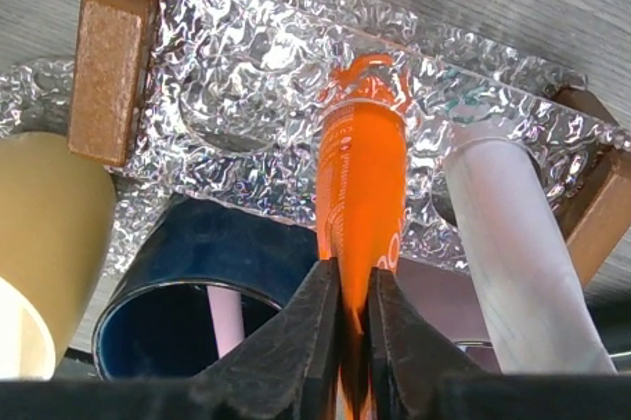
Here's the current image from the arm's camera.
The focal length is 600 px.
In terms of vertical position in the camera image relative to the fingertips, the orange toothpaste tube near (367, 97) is further up.
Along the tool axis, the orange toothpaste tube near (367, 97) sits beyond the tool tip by 6.5cm.
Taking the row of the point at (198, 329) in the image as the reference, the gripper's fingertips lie above it.
